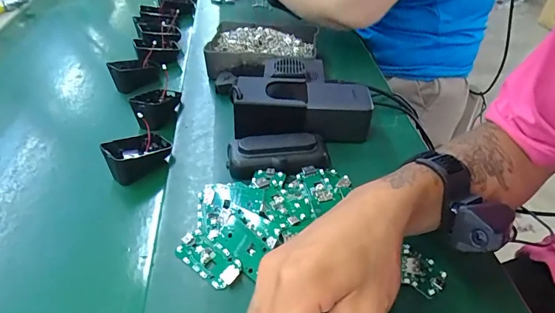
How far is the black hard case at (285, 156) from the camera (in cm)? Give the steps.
Edge pixels: (227, 162), (327, 151)
Actual size ≈ 10.9 cm
Size in the image = √((327 − 227)² + (162 − 151)²) = 101 px
Focal length ≈ 380 px
Distance from the camera = focal length × actual size / size in the image = 380 × 10.9 / 101 = 41.0 cm
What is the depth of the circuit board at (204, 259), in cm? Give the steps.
Edge pixels: (181, 239), (235, 279)
Actual size ≈ 5.8 cm
Size in the image = √((235 − 181)² + (279 − 239)²) = 67 px
Distance from the camera = focal length × actual size / size in the image = 380 × 5.8 / 67 = 32.9 cm
